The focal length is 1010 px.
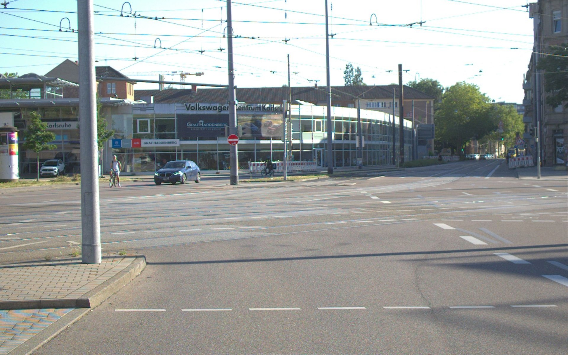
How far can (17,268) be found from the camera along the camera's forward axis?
43.2 ft

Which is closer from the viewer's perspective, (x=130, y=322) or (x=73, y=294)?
(x=130, y=322)

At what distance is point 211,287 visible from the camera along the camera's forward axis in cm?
1234

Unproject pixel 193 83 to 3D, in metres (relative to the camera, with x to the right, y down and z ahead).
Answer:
(-4.90, -4.95, 55.66)

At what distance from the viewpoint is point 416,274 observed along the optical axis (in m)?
13.9

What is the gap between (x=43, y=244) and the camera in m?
18.2

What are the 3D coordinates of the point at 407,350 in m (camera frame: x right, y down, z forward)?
(1.02, 1.43, 8.27)

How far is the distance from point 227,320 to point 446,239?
32.4 ft

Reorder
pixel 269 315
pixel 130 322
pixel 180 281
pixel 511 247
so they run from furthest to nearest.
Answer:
pixel 511 247 → pixel 180 281 → pixel 269 315 → pixel 130 322

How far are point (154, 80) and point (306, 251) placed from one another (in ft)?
132

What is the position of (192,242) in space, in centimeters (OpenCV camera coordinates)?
(-160, 122, 1821)

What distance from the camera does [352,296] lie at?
461 inches

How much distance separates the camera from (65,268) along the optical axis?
13174mm

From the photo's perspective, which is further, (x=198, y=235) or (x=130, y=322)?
(x=198, y=235)

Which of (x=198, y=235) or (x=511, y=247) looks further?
(x=198, y=235)

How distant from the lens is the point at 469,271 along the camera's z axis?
1435 centimetres

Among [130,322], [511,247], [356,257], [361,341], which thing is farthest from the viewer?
[511,247]

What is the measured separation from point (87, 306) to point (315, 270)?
4.76 meters

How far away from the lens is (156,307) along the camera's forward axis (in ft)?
34.9

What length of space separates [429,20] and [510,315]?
71.2ft

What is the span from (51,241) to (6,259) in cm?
318

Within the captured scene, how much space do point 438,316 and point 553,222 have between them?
45.1 feet

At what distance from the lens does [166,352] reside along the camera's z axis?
8161mm
